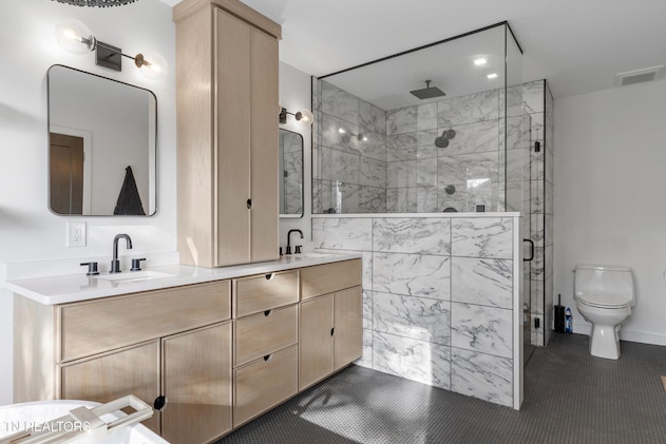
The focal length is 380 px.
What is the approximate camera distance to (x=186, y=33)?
225 centimetres

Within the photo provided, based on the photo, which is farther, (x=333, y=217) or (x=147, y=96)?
(x=333, y=217)

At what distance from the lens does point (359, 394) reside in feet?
8.30

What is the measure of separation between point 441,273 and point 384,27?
1761 millimetres

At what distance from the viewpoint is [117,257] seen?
197 cm

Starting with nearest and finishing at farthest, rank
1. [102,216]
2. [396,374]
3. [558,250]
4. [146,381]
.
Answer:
[146,381] → [102,216] → [396,374] → [558,250]

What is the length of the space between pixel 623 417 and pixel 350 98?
3108 millimetres

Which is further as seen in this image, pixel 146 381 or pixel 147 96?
pixel 147 96

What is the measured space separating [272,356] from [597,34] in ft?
10.3

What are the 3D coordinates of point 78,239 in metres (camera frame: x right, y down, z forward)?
(-1.27, 0.09, 1.89)

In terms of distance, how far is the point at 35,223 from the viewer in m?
1.76

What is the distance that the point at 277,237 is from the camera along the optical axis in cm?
254

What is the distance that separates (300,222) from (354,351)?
1.14 metres

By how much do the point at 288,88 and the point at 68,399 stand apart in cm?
259

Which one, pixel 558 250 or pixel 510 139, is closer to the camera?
pixel 510 139

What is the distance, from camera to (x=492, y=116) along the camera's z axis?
9.93 feet

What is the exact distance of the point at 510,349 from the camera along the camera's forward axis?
2373mm

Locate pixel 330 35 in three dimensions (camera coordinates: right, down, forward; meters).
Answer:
(-0.02, -1.35, 2.72)

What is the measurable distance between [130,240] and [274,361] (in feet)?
3.45

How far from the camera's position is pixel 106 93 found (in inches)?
79.2

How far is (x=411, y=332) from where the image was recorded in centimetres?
277

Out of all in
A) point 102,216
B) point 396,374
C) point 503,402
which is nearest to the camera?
point 102,216

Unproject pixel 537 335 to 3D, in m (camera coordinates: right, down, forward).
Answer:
(1.89, 1.05, 3.49)
